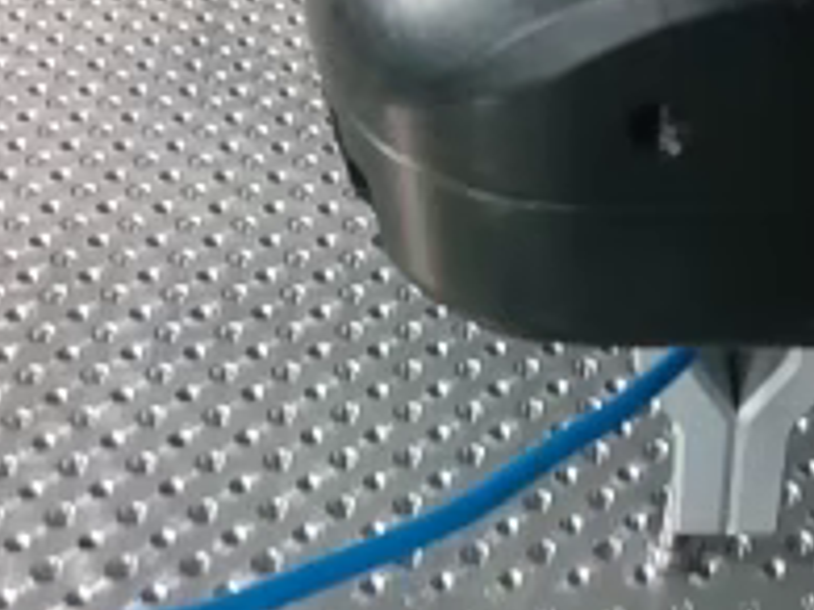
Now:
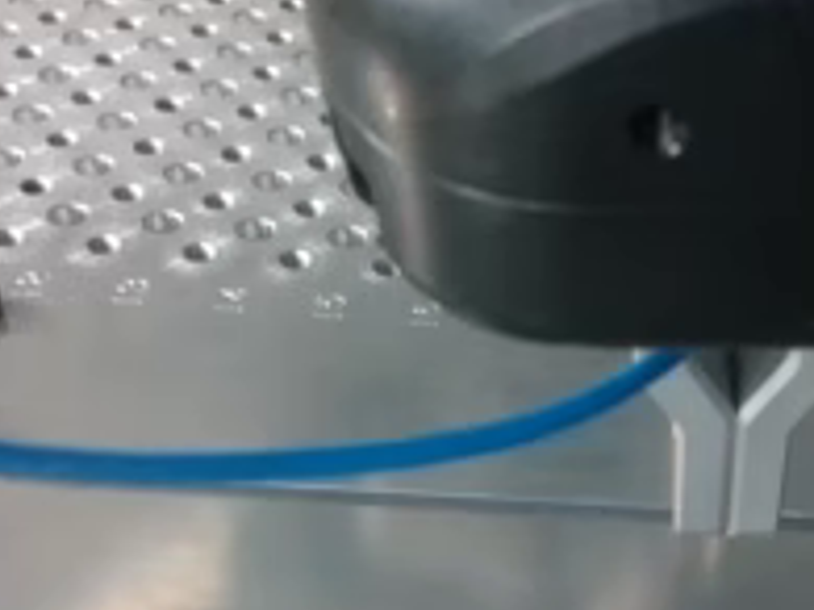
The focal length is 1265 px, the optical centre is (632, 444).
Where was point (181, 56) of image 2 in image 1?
[182, 391]
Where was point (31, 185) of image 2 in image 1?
[88, 546]
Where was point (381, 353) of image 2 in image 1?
out of view
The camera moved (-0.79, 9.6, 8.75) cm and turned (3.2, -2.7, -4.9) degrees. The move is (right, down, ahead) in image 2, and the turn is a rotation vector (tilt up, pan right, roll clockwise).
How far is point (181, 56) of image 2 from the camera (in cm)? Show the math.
Same point in image 1: (182, 391)
Lens distortion: small
With the camera's turn undone = (182, 391) rotated by (-3.2, 2.7, 4.9) degrees = (252, 427)
Parallax in y = 427 − 56 = 371 px
Pixels from centre = 427 − 444 = -17 px
Depth = (focal length × move down − pixels from centre × move ahead) ÷ parallax = (1265 × 9.6 − (-17) × 8.75) ÷ 371 = (12144 − (-148.75)) ÷ 371 = 12292.75 ÷ 371 = 33.1 cm
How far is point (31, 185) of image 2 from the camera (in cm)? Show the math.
Same point in image 1: (88, 546)
Lens distortion: small
With the camera's turn undone = (88, 546) rotated by (-3.2, 2.7, 4.9) degrees = (145, 571)
Parallax in y = 571 − 185 = 386 px
Pixels from centre = 571 − 444 = 127 px
Depth = (focal length × move down − pixels from centre × move ahead) ÷ parallax = (1265 × 9.6 − 127 × 8.75) ÷ 386 = (12144 − 1111.25) ÷ 386 = 11032.75 ÷ 386 = 28.6 cm
